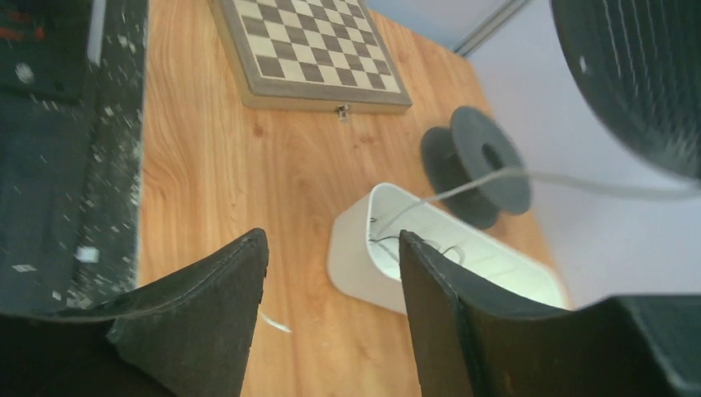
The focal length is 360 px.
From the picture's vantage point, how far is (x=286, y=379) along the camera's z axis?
0.30 m

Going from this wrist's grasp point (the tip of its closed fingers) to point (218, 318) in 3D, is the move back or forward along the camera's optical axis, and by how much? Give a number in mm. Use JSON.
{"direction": "back", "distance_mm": 56}

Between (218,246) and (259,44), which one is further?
(259,44)

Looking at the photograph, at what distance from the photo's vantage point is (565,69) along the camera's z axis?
700 millimetres

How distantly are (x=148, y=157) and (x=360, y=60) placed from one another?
34.4cm

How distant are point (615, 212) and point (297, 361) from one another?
605mm

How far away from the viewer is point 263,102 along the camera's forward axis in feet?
1.34

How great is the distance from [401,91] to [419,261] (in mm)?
502

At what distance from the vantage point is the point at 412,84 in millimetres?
656

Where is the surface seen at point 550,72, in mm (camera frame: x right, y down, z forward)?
(418, -254, 720)

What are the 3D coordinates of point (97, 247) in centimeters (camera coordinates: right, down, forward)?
(-19.6, 4.0, 27.6)

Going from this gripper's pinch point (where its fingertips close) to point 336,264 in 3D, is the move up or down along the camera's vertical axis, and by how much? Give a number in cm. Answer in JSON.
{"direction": "down", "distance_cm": 4.9}

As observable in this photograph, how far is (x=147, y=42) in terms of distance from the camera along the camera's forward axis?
365 millimetres

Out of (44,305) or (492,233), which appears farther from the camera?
(492,233)

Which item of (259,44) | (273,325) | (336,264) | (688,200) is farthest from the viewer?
(688,200)

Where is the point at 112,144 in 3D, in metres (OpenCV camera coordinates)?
(-0.212, -0.047, 0.319)

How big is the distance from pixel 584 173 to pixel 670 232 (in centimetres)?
15.9

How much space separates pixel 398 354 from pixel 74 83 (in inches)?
15.70

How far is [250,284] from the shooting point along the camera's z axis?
12.3cm

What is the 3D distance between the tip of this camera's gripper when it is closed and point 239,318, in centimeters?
5.2

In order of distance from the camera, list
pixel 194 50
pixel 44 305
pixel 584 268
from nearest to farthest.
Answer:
1. pixel 44 305
2. pixel 194 50
3. pixel 584 268

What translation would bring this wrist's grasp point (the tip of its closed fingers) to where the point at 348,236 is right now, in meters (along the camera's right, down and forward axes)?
(0.007, 0.021, 0.201)

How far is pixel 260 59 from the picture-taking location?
414 mm

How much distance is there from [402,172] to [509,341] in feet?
1.58

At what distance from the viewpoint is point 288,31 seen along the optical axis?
46.8cm

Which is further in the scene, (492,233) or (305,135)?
(492,233)

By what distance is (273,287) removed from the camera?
332 mm
